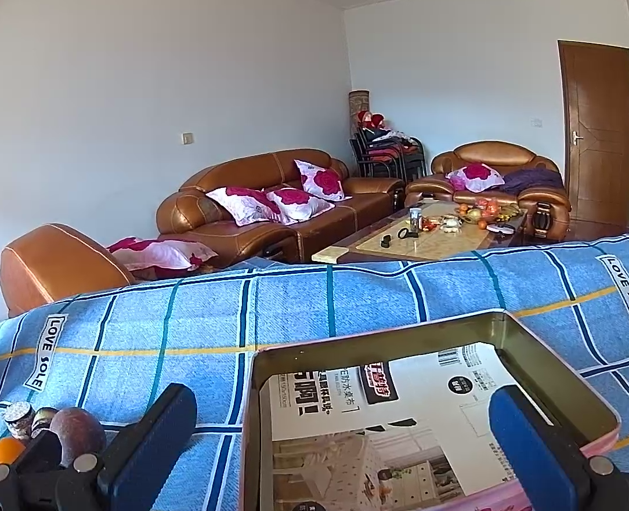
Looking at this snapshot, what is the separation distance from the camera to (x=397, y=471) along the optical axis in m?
0.180

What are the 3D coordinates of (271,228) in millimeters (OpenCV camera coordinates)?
(-256, -162, 2100)

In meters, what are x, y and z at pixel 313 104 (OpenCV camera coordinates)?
(-0.037, -1.679, 3.707)

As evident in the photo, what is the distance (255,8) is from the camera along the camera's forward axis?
2.878m

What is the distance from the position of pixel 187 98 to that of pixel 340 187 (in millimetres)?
1545

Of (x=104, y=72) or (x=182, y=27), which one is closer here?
(x=104, y=72)

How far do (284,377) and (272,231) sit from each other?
184.3 centimetres

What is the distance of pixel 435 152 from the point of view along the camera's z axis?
13.022 ft

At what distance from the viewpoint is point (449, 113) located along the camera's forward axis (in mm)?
3743

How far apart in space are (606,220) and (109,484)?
14.906 ft

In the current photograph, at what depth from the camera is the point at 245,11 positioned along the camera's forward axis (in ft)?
9.154

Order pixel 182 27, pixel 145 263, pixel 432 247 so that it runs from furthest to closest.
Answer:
pixel 182 27, pixel 432 247, pixel 145 263

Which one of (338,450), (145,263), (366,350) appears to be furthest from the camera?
(145,263)

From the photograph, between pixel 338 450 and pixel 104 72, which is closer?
pixel 338 450

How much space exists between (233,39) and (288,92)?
853 mm

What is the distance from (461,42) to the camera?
3.406m

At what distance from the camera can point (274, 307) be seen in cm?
31.7

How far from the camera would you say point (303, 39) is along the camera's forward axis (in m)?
3.484

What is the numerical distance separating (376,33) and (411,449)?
4.798 metres

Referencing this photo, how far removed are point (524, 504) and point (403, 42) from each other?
4.690m

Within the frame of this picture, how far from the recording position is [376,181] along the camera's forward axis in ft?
11.312

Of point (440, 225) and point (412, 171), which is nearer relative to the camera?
point (440, 225)

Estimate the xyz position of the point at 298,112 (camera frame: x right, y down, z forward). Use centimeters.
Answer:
(-18.4, -150.1, 354.3)
